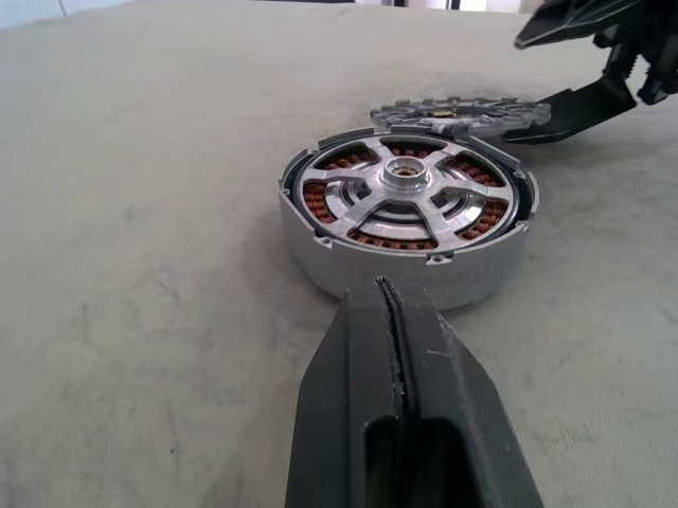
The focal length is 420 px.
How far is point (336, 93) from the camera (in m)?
0.30
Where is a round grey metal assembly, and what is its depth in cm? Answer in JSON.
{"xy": [429, 211], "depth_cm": 13.6}
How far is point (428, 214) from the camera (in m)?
0.14
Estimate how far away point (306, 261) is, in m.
0.14
